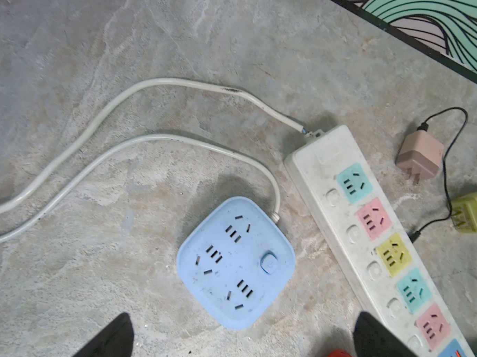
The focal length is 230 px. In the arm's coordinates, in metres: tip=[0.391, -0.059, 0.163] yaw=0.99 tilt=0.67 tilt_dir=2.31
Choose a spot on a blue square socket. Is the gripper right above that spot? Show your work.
Blue square socket: pixel (235, 262)
Where the gripper would land: (218, 272)
Gap right in the picture ≈ 0.015 m
Gap up in the picture ≈ 0.008 m
Picture right, in the arm's axes = (cos(yaw), sin(yaw)) = (cos(0.99), sin(0.99)) = (0.549, 0.836)
Picture up, in the arm's axes = (-sin(yaw), cos(yaw)) = (-0.836, 0.549)
Move = gap right × picture right + gap up × picture up = 0.015 × (0.549, 0.836) + 0.008 × (-0.836, 0.549) = (0.002, 0.017) m
Goal = tip + move = (0.391, -0.059) + (0.002, 0.017) = (0.393, -0.042) m
Distance to move = √(0.002² + 0.017²) = 0.017 m
Lined up (within 0.02 m)? 0.017 < 0.02, so yes
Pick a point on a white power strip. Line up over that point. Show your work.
White power strip: pixel (378, 250)
Where the gripper would land: (218, 272)
Gap right in the picture ≈ 0.173 m
Gap up in the picture ≈ 0.015 m
Picture right, in the arm's axes = (cos(yaw), sin(yaw)) = (cos(0.99), sin(0.99)) = (0.549, 0.836)
Picture up, in the arm's axes = (-sin(yaw), cos(yaw)) = (-0.836, 0.549)
Move = gap right × picture right + gap up × picture up = 0.173 × (0.549, 0.836) + 0.015 × (-0.836, 0.549) = (0.082, 0.153) m
Goal = tip + move = (0.391, -0.059) + (0.082, 0.153) = (0.473, 0.094) m
Distance to move = √(0.082² + 0.153²) = 0.174 m
Lined up to begin with (within 0.02 m)? 0.174 ≥ 0.02, so no
